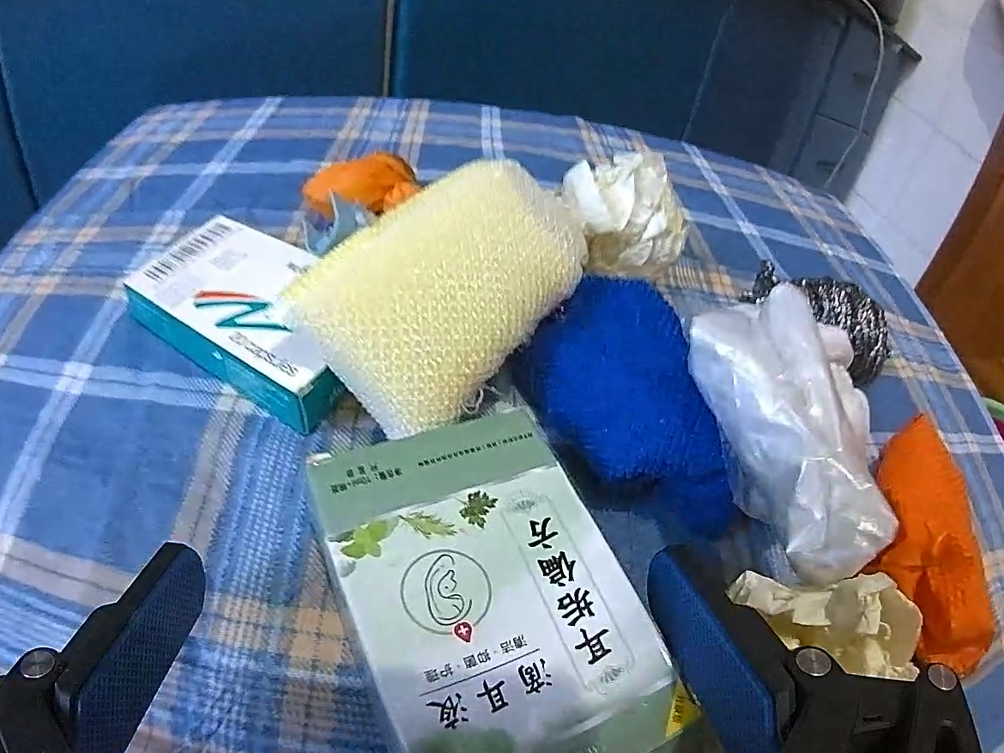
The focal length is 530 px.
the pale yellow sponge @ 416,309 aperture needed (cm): 5.2
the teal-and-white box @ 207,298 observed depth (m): 0.157
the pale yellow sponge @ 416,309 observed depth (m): 0.133
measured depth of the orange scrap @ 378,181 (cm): 20.4
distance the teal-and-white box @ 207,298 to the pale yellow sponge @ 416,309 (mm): 72
